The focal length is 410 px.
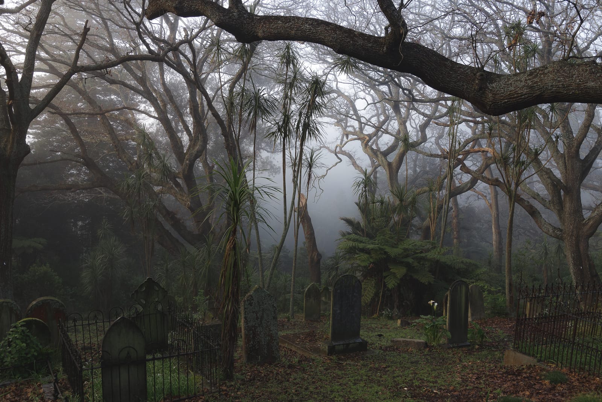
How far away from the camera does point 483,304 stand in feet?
32.2

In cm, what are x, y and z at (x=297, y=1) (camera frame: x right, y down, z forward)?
(-13, -828, 1698)

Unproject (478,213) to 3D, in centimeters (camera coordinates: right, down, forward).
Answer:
(1618, 110, 3741)

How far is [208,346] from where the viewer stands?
5.07 m

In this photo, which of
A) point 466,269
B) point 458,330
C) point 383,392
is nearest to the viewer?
point 383,392

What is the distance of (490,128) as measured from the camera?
31.4ft

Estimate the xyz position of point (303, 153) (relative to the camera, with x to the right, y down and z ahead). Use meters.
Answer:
(0.07, -1.25, 10.67)

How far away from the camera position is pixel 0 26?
41.7 ft

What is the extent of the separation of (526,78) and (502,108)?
35 centimetres

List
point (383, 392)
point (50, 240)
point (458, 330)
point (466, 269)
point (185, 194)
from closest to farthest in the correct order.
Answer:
point (383, 392), point (458, 330), point (466, 269), point (185, 194), point (50, 240)

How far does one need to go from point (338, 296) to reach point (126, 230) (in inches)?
557

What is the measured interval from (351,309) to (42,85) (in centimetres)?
1216

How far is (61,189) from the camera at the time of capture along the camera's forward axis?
1348cm

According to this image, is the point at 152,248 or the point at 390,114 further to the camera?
the point at 390,114

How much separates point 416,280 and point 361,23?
14.1 m

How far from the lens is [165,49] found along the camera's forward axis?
1287 centimetres

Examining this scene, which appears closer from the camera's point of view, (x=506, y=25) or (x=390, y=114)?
(x=506, y=25)

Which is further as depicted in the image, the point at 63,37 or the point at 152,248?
the point at 63,37

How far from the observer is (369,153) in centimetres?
2039

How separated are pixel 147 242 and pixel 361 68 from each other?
1086 centimetres

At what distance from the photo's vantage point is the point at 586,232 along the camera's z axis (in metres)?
10.7

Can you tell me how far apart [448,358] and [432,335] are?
64 centimetres

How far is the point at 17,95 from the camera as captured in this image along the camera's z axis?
28.6ft
